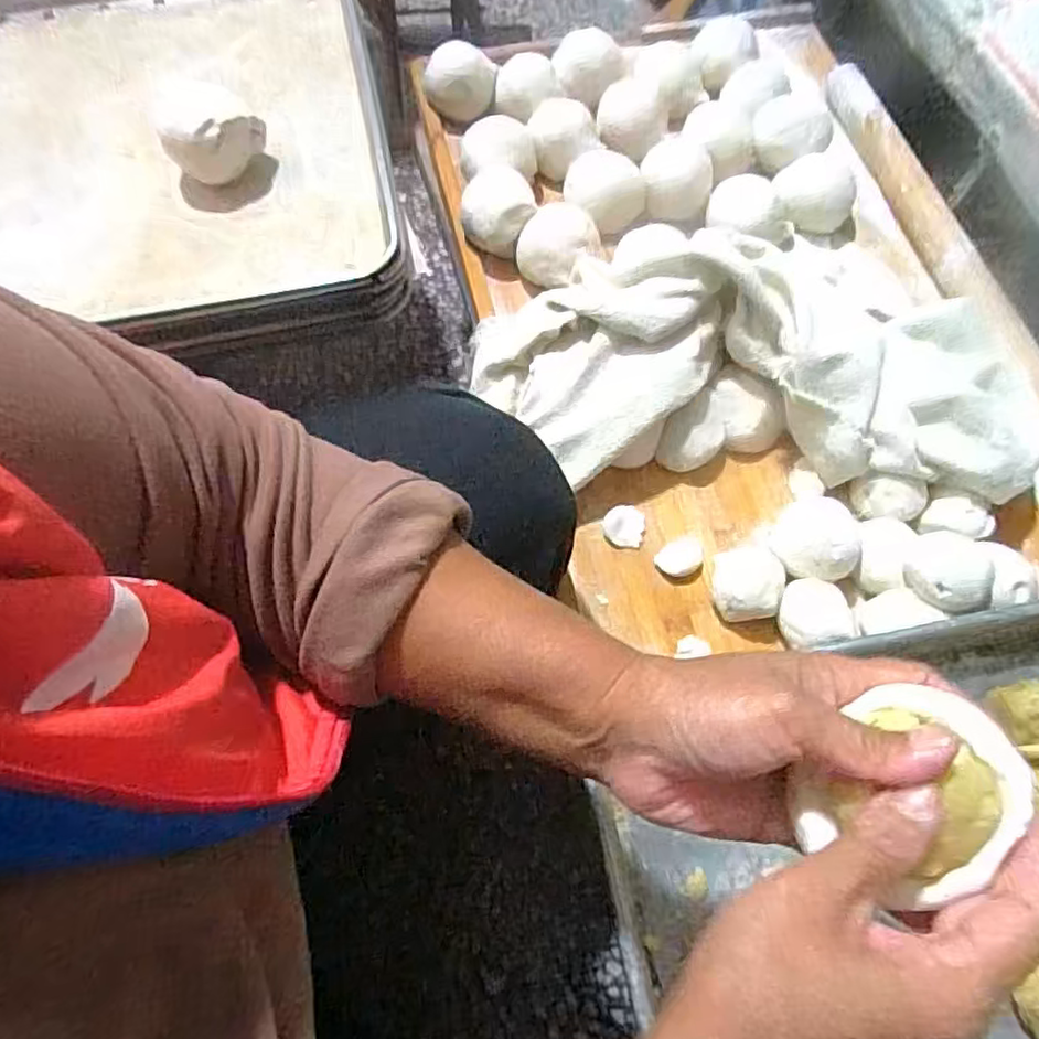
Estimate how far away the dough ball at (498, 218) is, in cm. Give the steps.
Edge pixels: (514, 169), (477, 249)
Actual size ≈ 7.4 cm
Size in the image = √((514 − 477)² + (249 − 169)²) = 88 px
Focal length ≈ 710 px
Distance from the camera = focal length × actual size / size in the image = 710 × 7.4 / 88 = 59.7 cm
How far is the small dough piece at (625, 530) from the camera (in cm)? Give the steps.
Edge pixels: (601, 527), (646, 527)
Actual size ≈ 3.3 cm
Size in the image = 646 − 601 = 45 px
Distance from the camera = focal length × actual size / size in the image = 710 × 3.3 / 45 = 52.1 cm
